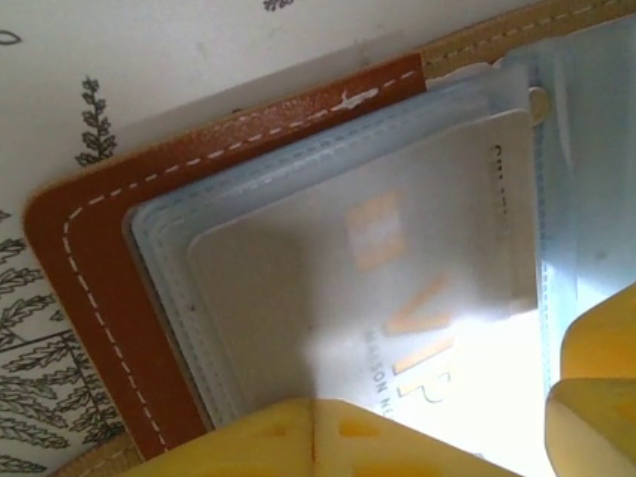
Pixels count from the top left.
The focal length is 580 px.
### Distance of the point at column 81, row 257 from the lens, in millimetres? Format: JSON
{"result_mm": 72}

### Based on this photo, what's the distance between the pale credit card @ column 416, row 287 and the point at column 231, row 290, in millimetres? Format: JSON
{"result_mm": 31}

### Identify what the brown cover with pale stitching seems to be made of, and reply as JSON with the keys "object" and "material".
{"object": "brown cover with pale stitching", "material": "leather or imitation leather"}

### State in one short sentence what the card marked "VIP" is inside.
The card is inside a clear plastic sleeve.

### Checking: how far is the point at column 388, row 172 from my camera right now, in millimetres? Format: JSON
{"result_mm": 84}

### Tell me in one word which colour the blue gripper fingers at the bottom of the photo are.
Yellow

